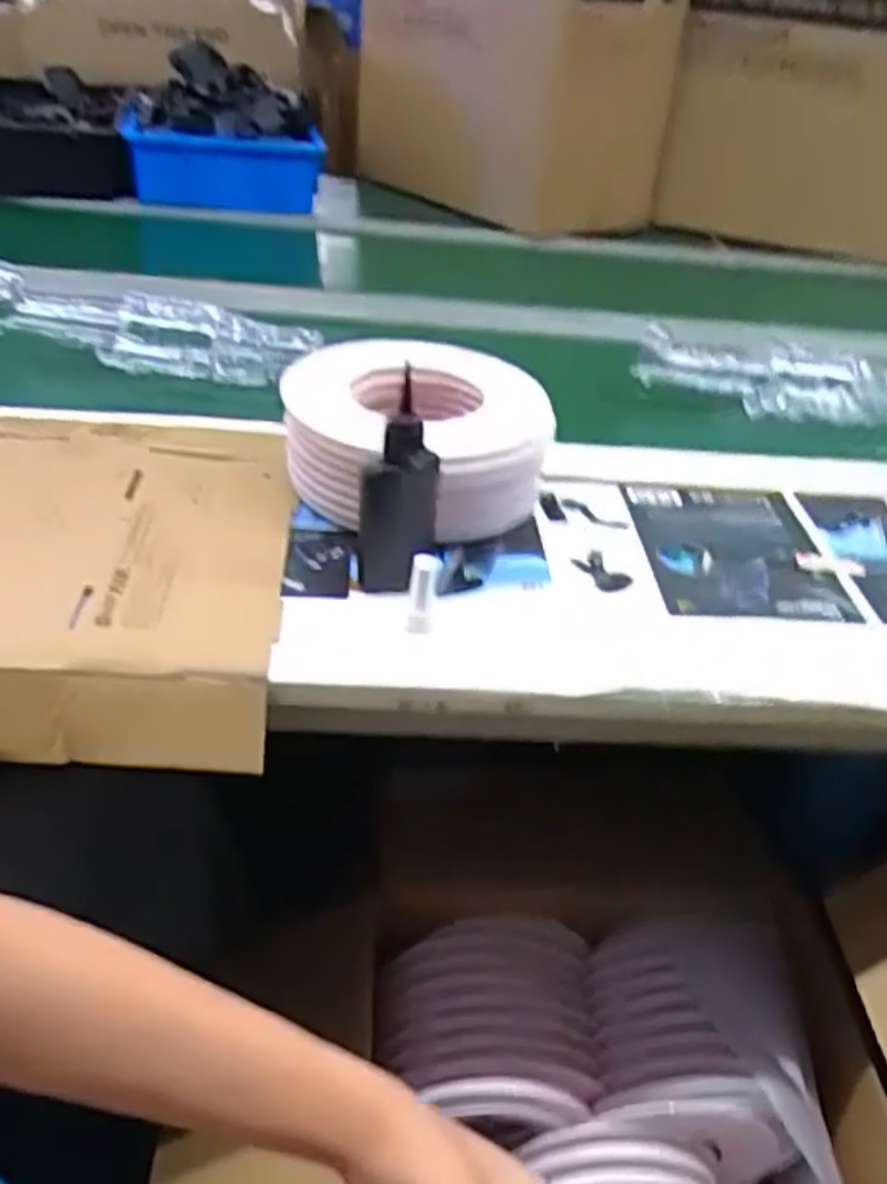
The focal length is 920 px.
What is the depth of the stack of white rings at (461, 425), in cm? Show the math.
Edge pixels: (284, 427), (557, 427)
True span: about 20.7 cm
Apparent span = 557 - 284 = 273 px
Distance from the camera = focal length * true span / apparent span = 920 * 20.7 / 273 = 69.8 cm
